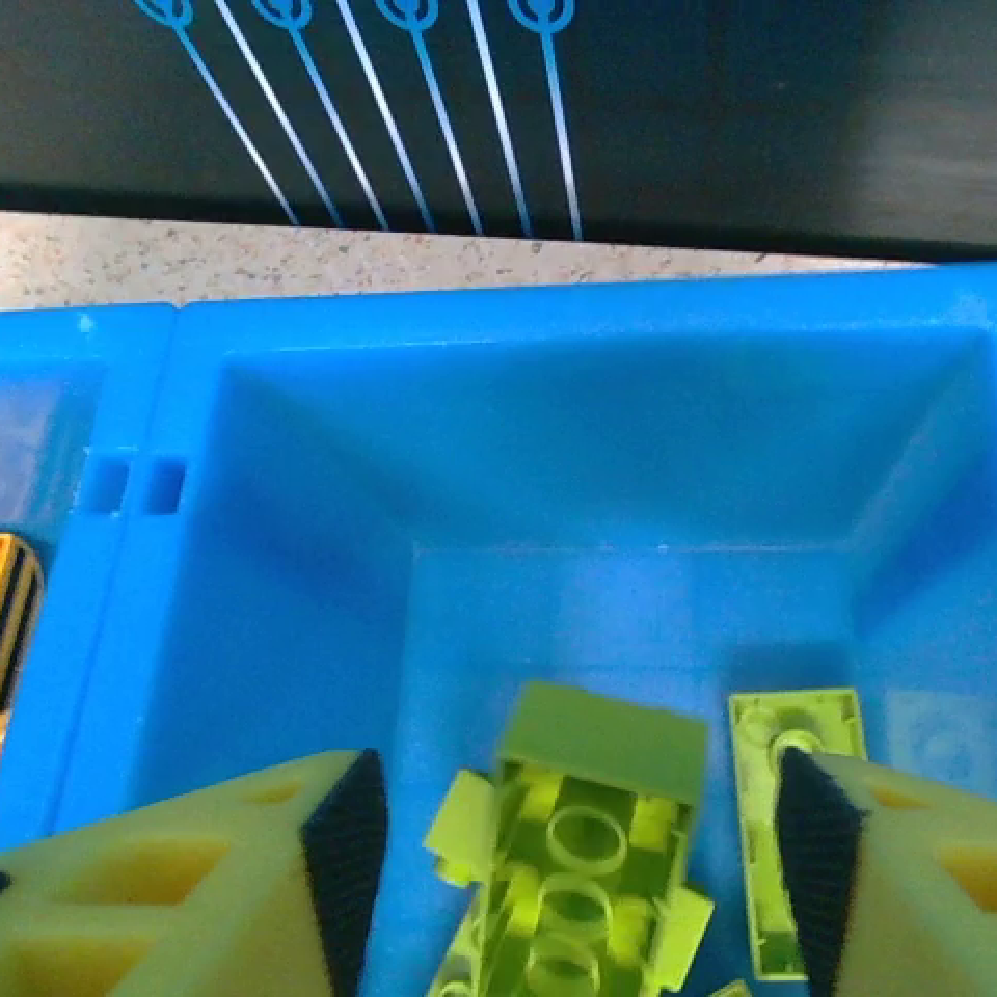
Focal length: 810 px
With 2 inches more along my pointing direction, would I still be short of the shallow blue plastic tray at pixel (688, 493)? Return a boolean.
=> true
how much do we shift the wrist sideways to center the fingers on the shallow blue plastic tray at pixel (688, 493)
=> right 1.0 inches
